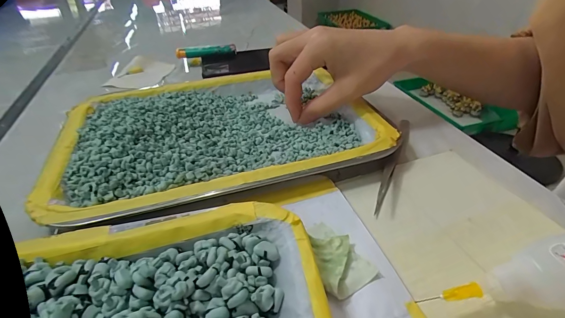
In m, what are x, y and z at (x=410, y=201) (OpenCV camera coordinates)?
(0.085, 0.028, 0.216)

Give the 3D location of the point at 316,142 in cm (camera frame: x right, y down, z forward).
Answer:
(2.8, -1.4, 27.3)

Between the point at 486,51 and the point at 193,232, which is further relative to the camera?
the point at 486,51

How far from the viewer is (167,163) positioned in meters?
0.22

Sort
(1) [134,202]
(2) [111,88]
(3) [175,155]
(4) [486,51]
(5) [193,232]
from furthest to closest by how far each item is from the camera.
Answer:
(2) [111,88] > (4) [486,51] > (3) [175,155] > (1) [134,202] > (5) [193,232]

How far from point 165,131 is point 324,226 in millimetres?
152

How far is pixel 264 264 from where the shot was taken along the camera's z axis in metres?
0.16

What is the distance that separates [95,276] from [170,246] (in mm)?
38

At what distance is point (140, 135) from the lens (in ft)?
0.81

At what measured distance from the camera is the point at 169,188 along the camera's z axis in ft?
0.69

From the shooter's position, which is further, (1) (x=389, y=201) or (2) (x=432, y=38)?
(2) (x=432, y=38)

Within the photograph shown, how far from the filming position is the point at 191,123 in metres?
0.28

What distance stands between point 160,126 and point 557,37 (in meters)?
0.33

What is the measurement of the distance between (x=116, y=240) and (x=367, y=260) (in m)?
0.14

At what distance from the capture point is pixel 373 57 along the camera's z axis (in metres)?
0.26

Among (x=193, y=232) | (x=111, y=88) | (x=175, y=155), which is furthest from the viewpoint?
(x=111, y=88)

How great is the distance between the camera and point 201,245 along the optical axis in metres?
0.17

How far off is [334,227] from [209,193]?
0.08 meters

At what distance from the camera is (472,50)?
29.2 cm

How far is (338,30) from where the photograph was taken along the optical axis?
274mm

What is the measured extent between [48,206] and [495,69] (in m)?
0.38

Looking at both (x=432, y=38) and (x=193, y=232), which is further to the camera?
(x=432, y=38)

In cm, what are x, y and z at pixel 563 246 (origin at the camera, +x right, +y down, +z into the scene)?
(13.7, 4.3, 15.8)
